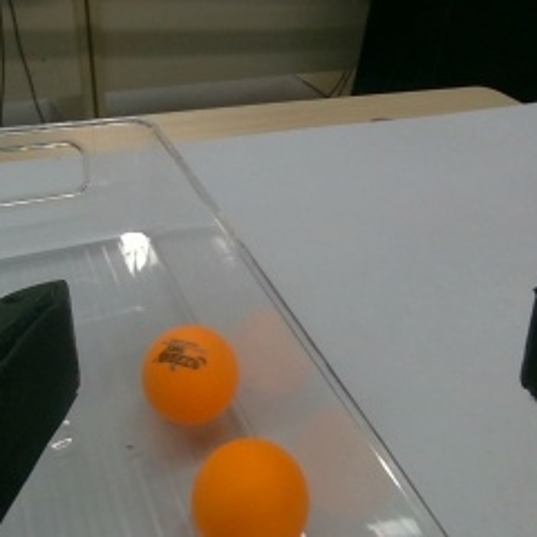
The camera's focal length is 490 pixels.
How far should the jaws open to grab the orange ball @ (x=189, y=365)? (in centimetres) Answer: Approx. 4 cm.
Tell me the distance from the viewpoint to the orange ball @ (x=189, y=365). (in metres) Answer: Approx. 0.18 m.
